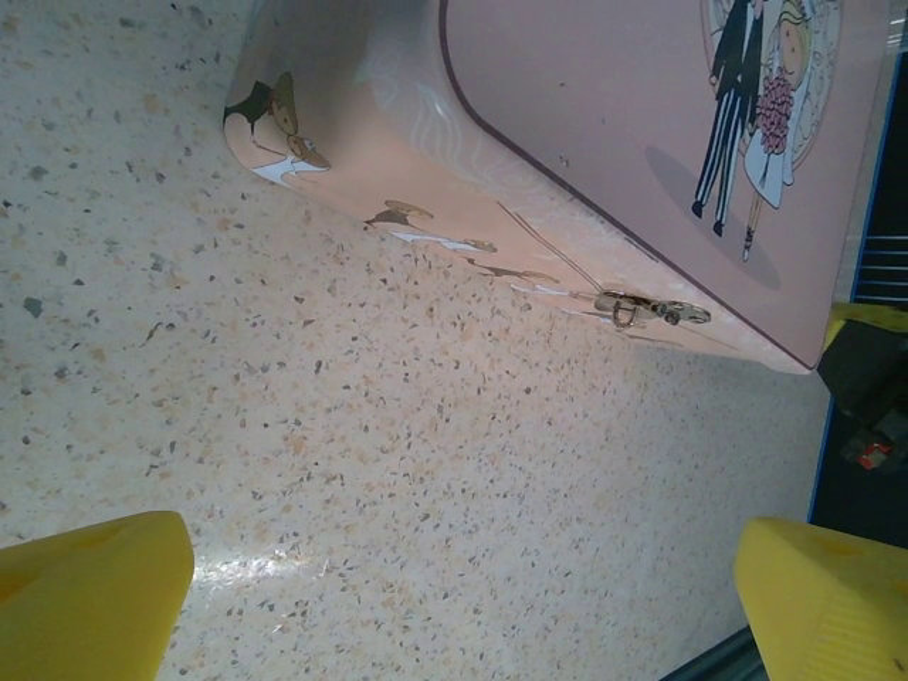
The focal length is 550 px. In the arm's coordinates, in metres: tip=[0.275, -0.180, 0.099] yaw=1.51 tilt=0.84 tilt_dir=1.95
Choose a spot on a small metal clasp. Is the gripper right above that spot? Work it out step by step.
Small metal clasp: pixel (650, 305)
Spot straight below the gripper: (240, 426)
Gap right in the image ≈ 0.101 m
Gap up in the image ≈ 0.033 m
Image right, in the arm's axes = (cos(yaw), sin(yaw)) = (cos(1.51), sin(1.51)) = (0.061, 0.998)
Image up, in the arm's axes = (-sin(yaw), cos(yaw)) = (-0.998, 0.061)
Move = gap right × image right + gap up × image up = 0.101 × (0.061, 0.998) + 0.033 × (-0.998, 0.061) = (-0.027, 0.103) m
New position = tip + move = (0.275, -0.180) + (-0.027, 0.103) = (0.248, -0.077) m
Length of the move = √((-0.027)² + 0.103²) = 0.106 m
Lined up (within 0.02 m)? 0.106 ≥ 0.02, so no
